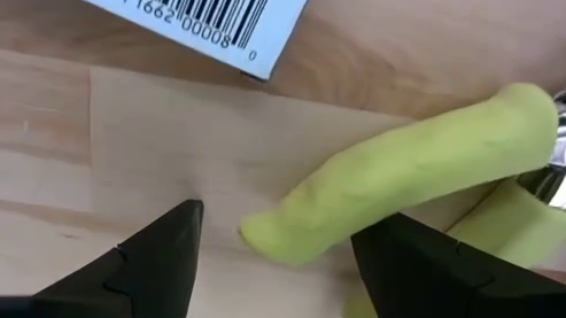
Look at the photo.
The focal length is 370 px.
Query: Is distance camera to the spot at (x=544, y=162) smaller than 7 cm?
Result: no
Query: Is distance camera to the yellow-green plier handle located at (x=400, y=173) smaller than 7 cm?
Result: no
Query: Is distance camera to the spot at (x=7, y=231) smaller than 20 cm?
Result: yes
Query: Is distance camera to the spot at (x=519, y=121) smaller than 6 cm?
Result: no
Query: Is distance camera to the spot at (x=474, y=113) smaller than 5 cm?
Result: no
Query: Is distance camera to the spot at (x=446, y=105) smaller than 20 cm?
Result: yes
